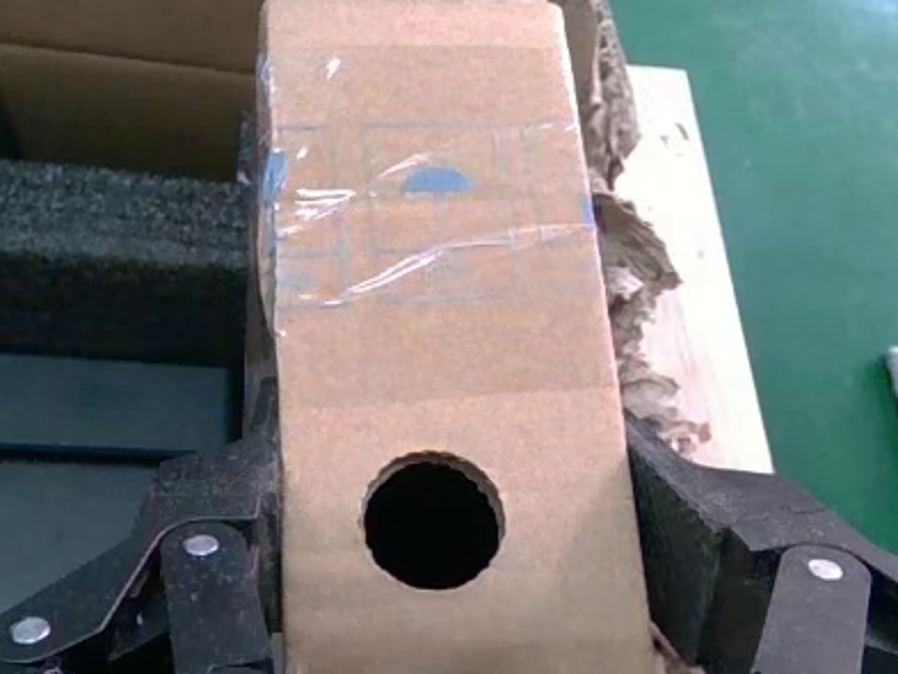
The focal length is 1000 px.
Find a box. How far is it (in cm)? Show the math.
Pixel: (469, 666)
Edge pixels: (282, 454), (620, 415)
Size in the image = √((620 - 282)² + (454 - 415)²) = 340 px
Physical size ≈ 4.9 cm
Distance = focal length × physical size / size in the image = 1000 × 4.9 / 340 = 14.4 cm
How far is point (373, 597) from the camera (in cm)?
13.3
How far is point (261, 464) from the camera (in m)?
0.132
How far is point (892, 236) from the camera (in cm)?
178.0
